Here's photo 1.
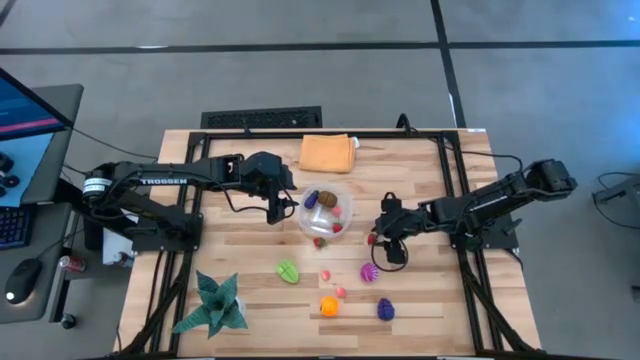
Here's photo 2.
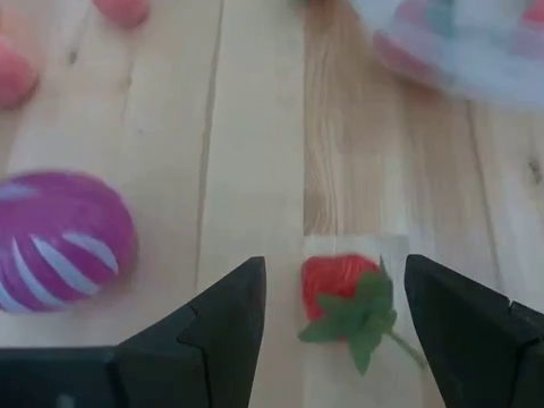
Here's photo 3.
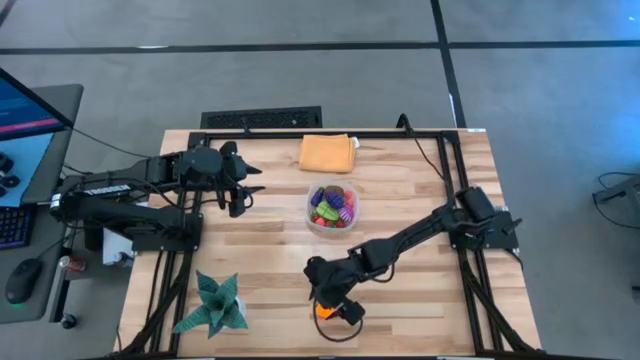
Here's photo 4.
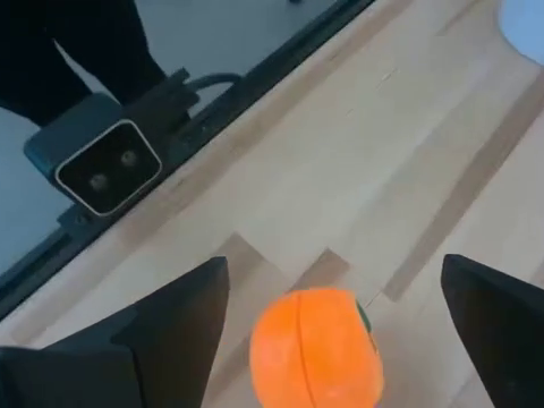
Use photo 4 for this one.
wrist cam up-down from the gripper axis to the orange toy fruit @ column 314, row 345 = Down 3.5 centimetres
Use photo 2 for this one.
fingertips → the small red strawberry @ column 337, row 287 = 0.9 centimetres
